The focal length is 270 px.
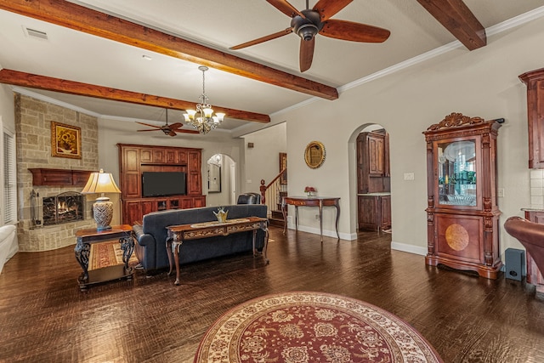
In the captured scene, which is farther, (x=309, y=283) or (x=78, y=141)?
(x=78, y=141)

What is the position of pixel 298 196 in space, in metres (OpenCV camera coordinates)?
(0.63, 0.36, 6.19)

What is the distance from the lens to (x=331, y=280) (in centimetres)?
321

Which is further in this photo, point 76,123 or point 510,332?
point 76,123

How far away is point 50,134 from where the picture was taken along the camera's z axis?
18.0ft

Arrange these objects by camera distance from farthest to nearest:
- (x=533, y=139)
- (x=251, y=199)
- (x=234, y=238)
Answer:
(x=251, y=199) > (x=234, y=238) > (x=533, y=139)

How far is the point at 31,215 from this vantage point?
499cm

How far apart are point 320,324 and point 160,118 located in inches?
281

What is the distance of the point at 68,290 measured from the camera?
3.04 meters

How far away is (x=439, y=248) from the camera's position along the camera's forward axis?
3594mm

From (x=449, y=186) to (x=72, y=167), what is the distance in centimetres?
730

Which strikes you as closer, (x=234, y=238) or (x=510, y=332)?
(x=510, y=332)

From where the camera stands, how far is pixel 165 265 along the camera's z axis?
11.9 feet

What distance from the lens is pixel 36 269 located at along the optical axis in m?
3.83

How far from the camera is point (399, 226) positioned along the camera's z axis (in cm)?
444

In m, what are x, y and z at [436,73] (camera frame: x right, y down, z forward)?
(2.43, -1.59, 3.91)

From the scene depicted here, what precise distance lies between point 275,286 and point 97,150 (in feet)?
20.4

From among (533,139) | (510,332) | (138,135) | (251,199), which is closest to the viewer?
(510,332)

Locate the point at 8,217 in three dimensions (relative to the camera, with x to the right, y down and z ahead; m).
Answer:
(-4.42, 0.60, 4.44)

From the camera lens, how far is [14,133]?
15.8 feet

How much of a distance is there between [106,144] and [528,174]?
8.42 m

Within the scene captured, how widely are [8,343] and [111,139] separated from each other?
19.9 ft

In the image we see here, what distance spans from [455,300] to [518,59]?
9.62ft
